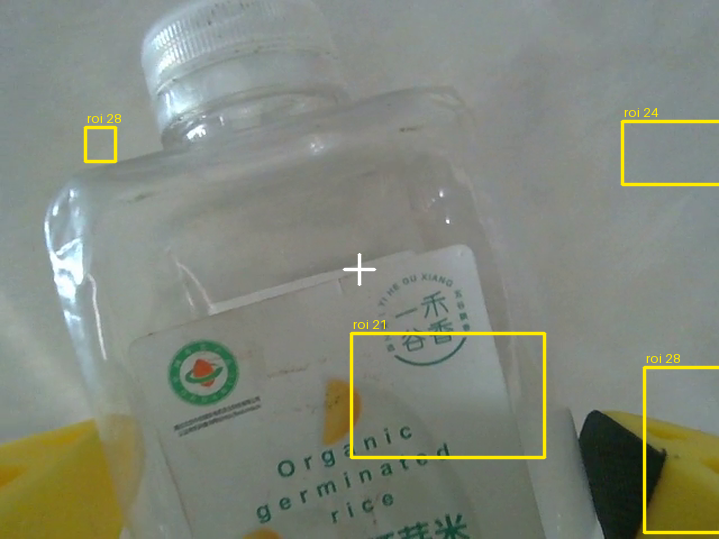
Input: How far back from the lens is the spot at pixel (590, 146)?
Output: 12.9 cm
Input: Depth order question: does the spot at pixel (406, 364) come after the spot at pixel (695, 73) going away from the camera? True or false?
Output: false
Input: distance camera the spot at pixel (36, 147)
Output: 11.9 cm
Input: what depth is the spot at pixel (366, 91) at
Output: 12.3 cm
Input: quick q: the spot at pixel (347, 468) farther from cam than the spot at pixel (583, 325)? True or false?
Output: false
